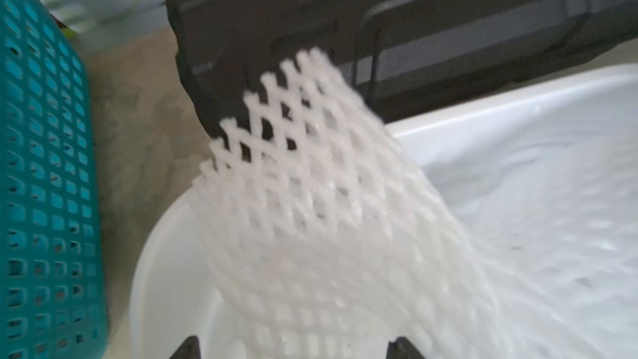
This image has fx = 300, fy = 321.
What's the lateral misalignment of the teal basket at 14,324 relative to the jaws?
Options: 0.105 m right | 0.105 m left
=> 0.105 m left
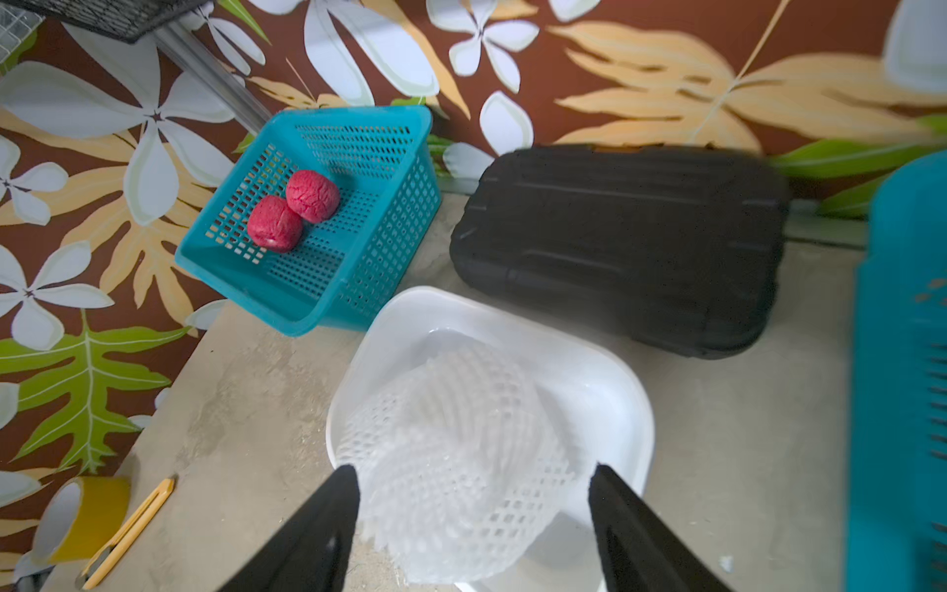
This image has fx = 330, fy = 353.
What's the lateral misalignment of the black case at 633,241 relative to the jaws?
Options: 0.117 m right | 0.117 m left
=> 0.117 m right
